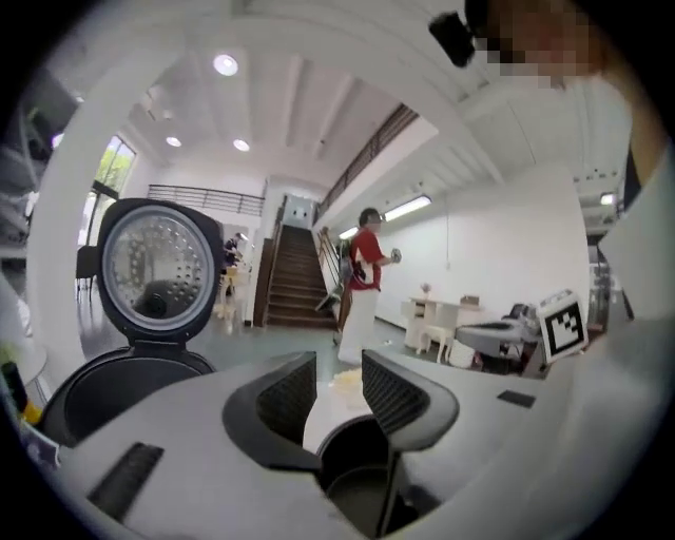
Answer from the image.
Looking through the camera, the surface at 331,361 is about 1582 mm away.
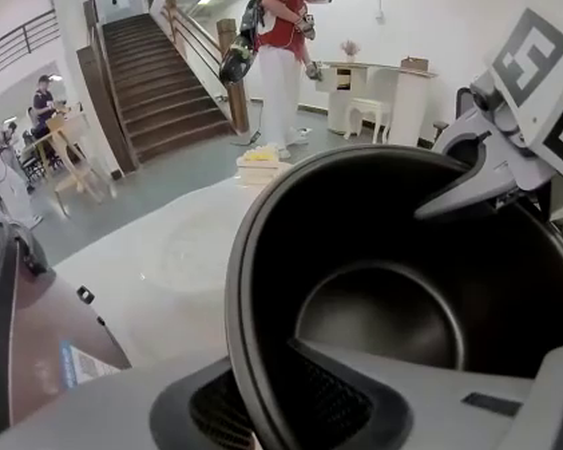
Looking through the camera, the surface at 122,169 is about 1691 mm away.
